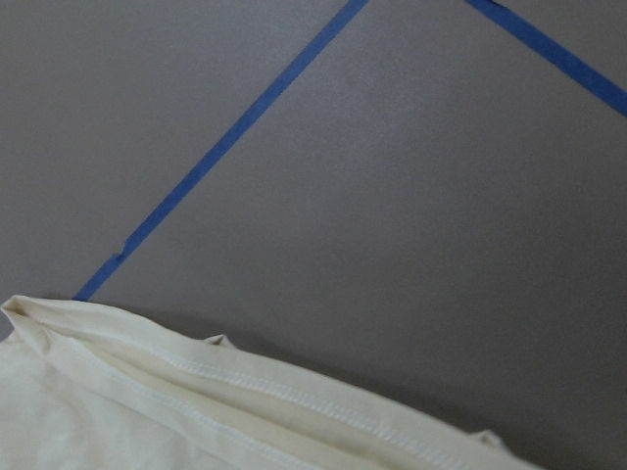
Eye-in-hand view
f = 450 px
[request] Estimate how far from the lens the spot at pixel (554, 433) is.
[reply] 8.2 in
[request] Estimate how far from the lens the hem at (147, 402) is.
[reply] 10.8 in
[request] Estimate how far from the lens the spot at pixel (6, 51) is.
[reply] 14.8 in
